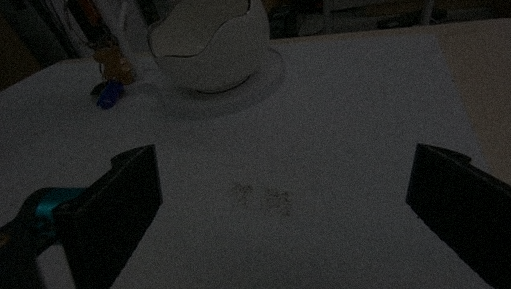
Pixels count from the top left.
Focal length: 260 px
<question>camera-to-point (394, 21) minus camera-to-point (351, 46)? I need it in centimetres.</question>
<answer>154.6 cm</answer>
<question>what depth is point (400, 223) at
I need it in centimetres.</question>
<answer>15.5 cm</answer>
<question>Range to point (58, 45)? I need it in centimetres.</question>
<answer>171.5 cm</answer>
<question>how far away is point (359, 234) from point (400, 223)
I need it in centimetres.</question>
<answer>2.5 cm</answer>
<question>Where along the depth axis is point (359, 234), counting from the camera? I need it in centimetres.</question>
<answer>15.6 cm</answer>
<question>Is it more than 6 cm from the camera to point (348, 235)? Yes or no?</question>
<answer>yes</answer>
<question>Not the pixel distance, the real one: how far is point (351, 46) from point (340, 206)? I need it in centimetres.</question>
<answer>26.6 cm</answer>
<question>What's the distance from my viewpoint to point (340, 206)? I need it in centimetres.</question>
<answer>17.3 cm</answer>
